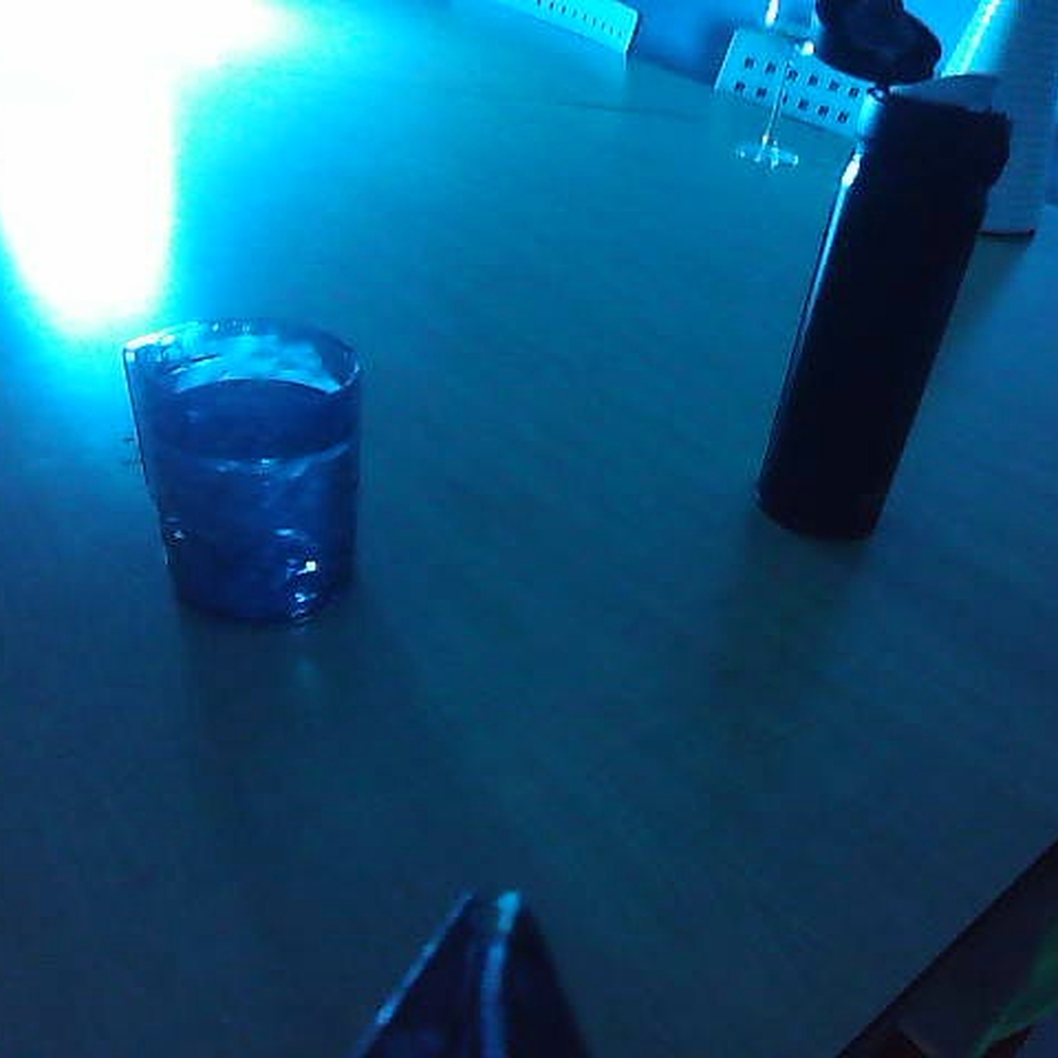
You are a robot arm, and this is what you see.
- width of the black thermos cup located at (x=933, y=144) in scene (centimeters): 6.1
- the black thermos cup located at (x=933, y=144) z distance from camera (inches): 16.3
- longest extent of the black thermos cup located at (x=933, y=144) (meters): 0.214
